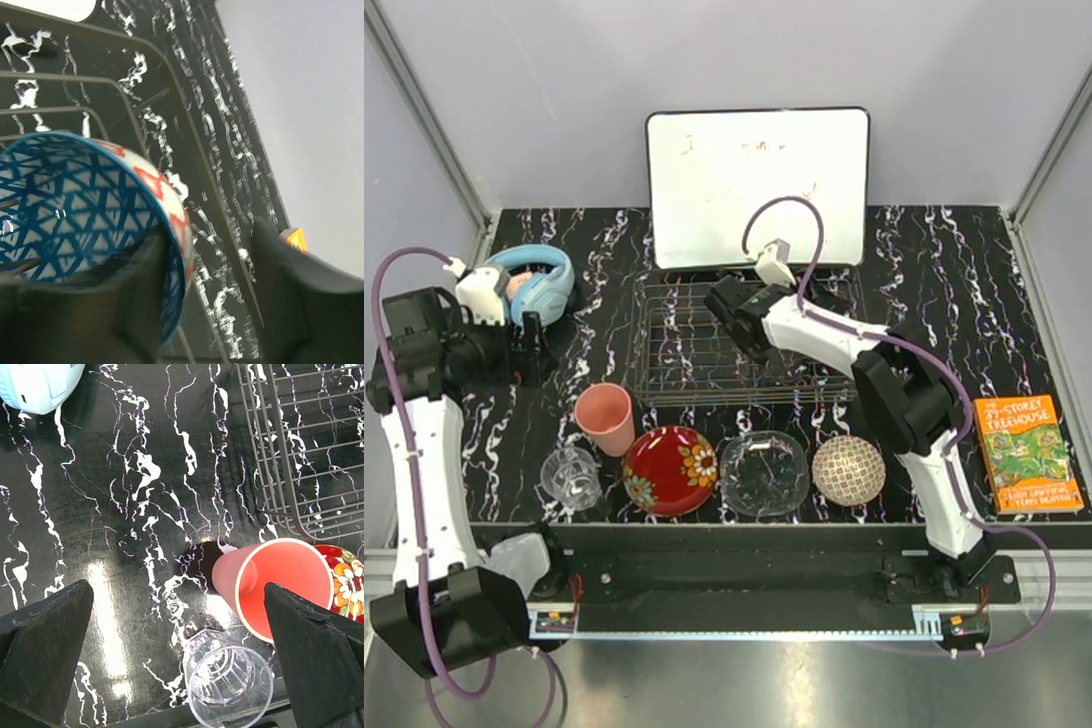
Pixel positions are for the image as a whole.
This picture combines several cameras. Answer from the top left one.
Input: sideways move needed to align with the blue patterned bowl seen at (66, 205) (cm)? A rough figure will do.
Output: 8 centimeters left.
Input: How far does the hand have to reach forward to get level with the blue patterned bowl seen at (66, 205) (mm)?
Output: 16 millimeters along the approach axis.
